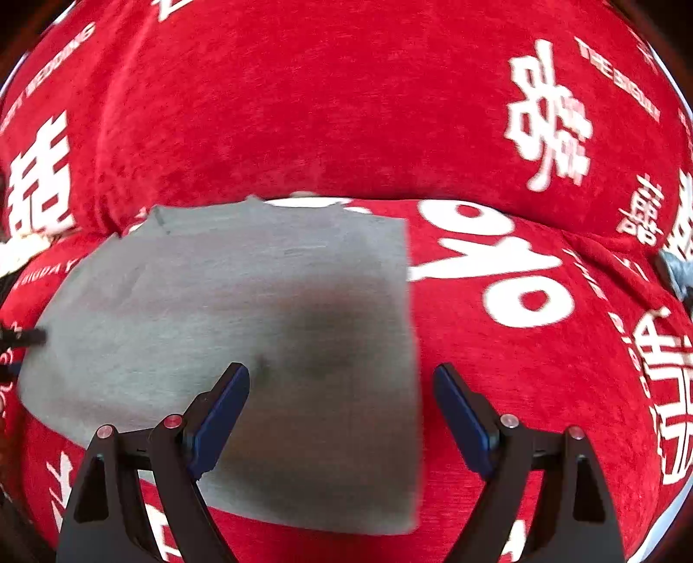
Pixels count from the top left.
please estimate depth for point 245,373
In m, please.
0.109
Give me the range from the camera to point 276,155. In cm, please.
25.1
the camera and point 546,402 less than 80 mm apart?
nope
